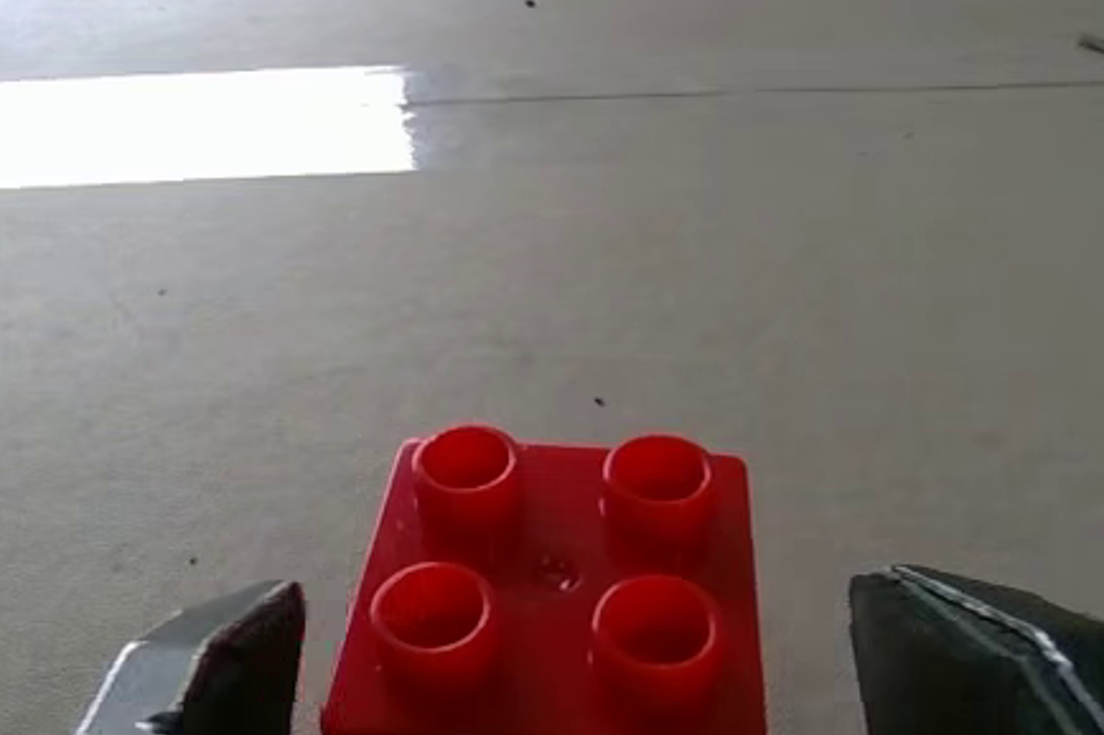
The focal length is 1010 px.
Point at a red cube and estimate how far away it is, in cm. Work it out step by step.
Pixel: (553, 690)
Edge pixels: (333, 681), (765, 708)
Apparent size = sqrt((765 - 333)^2 + (708 - 681)^2) = 433 px
Physical size: about 3.4 cm
Depth = focal length * physical size / apparent size = 1010 * 3.4 / 433 = 7.9 cm
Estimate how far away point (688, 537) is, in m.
0.087
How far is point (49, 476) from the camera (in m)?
0.146
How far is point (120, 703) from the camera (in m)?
0.073
